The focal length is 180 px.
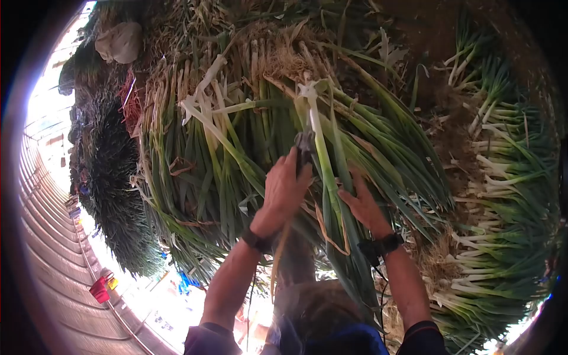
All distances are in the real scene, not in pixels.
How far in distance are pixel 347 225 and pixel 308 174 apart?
168 mm

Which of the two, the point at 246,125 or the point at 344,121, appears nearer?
the point at 344,121

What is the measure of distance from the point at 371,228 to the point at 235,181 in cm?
48.2

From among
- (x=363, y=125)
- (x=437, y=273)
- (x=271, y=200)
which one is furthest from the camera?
(x=437, y=273)

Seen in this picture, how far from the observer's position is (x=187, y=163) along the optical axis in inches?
23.71

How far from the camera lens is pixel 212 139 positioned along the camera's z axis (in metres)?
0.59

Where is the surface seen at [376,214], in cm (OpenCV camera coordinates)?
(17.6, 7.6, 37.3)

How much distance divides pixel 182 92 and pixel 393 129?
0.82 metres

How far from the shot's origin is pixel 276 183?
1.104 feet

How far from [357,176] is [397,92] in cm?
75.3

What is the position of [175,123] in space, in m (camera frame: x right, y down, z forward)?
(-0.495, -0.235, 0.593)

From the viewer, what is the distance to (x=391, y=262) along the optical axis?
1.098ft

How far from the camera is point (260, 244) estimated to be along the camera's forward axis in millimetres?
314

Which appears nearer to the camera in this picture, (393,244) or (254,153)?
(393,244)

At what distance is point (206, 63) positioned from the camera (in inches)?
22.53

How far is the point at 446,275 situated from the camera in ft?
1.85

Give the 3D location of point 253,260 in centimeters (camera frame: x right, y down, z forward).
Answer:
(-8.1, 15.0, 31.1)

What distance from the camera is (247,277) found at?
0.973ft

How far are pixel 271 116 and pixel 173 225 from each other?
2.129ft

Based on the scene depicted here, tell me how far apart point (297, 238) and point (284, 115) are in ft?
1.63

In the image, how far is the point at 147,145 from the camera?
649 millimetres

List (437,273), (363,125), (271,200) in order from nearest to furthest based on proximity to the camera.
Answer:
1. (271,200)
2. (363,125)
3. (437,273)
